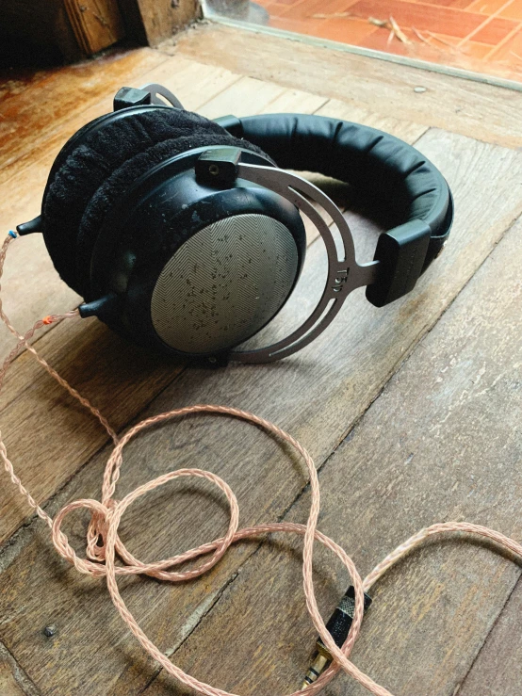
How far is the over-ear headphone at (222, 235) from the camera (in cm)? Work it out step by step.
Edge pixels: (46, 180), (436, 257)
Actual size across the view ~ 15.7 cm
Size in the image = sqrt((436 - 46)**2 + (257 - 180)**2) = 398 px
Focal length ~ 630 px
Depth = focal length * actual size / size in the image = 630 * 15.7 / 398 = 24.9 cm
